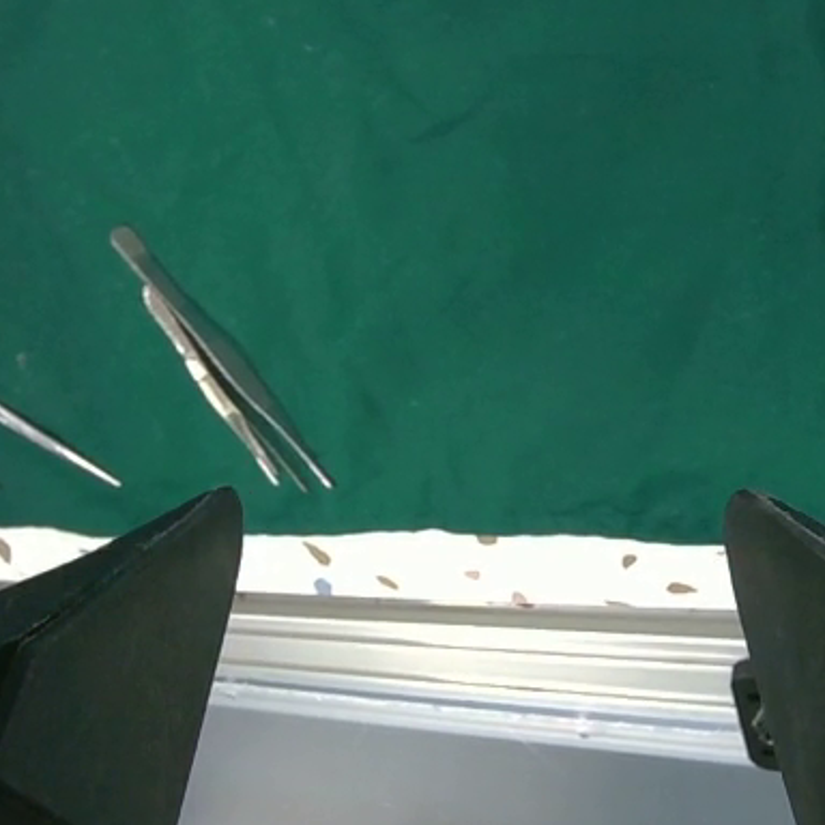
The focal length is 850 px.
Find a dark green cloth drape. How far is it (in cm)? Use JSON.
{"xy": [503, 155], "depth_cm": 26.6}
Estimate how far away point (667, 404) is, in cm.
30.1
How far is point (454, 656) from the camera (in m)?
0.443
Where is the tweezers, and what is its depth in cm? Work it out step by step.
Position in the image: (218, 364)
Endpoints: (116, 229), (304, 488)
Span in the image = sqrt((304 - 116)**2 + (488 - 229)**2) = 320 px
True span ~ 13.8 cm
Depth = focal length * true span / span in the image = 850 * 13.8 / 320 = 36.7 cm
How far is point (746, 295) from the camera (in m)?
0.266
